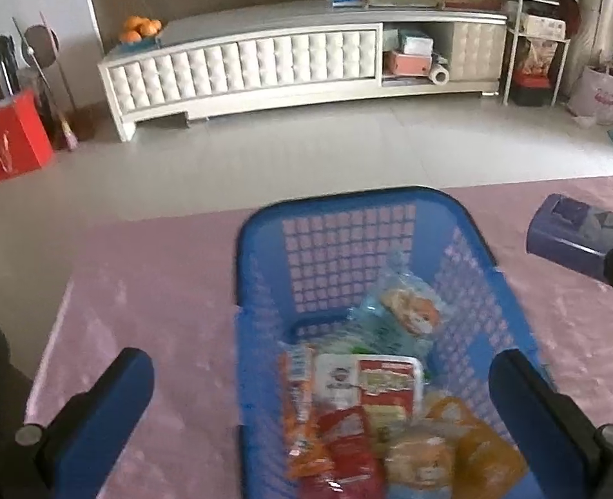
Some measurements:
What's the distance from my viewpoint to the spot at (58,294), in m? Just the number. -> 1.044
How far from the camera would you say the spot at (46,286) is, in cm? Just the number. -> 106.6
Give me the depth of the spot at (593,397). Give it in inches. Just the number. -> 11.4
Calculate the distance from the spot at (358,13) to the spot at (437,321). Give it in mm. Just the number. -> 1414
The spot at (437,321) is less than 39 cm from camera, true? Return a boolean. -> true
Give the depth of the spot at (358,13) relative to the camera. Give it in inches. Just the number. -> 52.0
